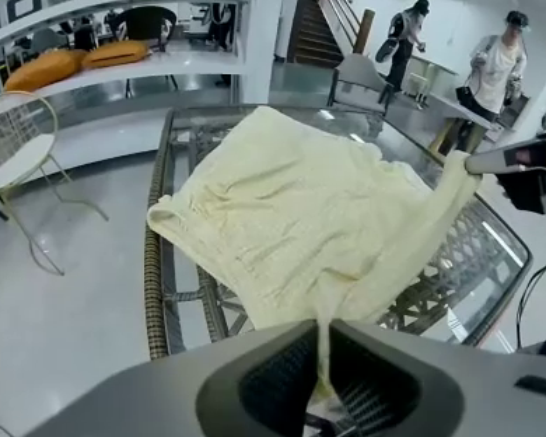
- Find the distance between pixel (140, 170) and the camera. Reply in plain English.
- The camera is separated from pixel (140, 170) by 132.4 centimeters.
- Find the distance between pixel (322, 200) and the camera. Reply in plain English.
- The camera is separated from pixel (322, 200) by 26.2 centimeters.
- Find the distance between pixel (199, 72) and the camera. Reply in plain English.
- The camera is separated from pixel (199, 72) by 105.2 centimeters.
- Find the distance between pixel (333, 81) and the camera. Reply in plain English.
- The camera is separated from pixel (333, 81) by 149.1 centimeters.
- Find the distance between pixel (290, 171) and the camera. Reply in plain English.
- The camera is separated from pixel (290, 171) by 29.9 centimeters.
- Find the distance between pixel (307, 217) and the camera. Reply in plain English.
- The camera is separated from pixel (307, 217) by 23.9 centimeters.
